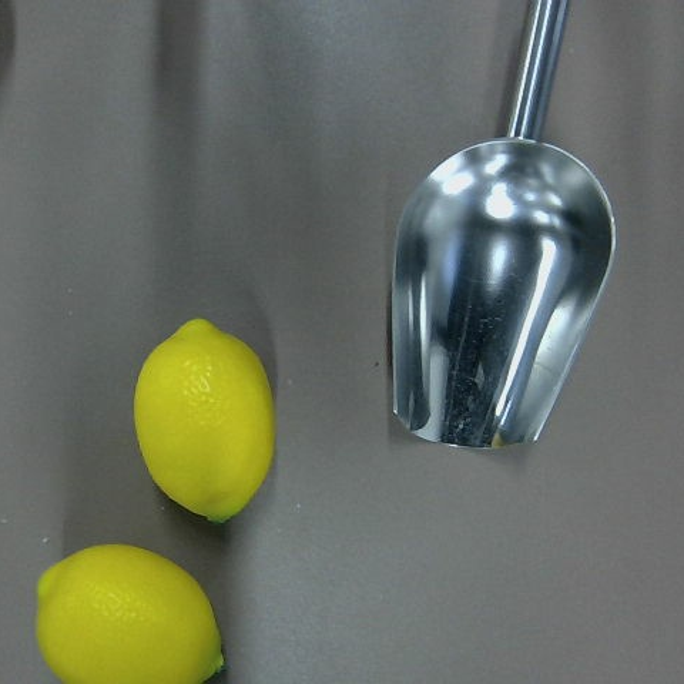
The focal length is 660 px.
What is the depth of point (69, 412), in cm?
34.9
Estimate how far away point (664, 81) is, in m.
0.338
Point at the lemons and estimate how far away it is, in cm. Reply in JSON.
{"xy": [204, 438], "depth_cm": 28.0}
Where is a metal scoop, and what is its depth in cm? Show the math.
Pixel: (502, 284)
Edge pixels: (418, 190), (612, 264)
Size in pixels = √((612 - 418)² + (264 - 190)²) = 208 px
Actual size ≈ 9.4 cm
Distance from the camera = focal length · actual size / size in pixels = 660 · 9.4 / 208 = 29.8 cm
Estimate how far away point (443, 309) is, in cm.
31.8
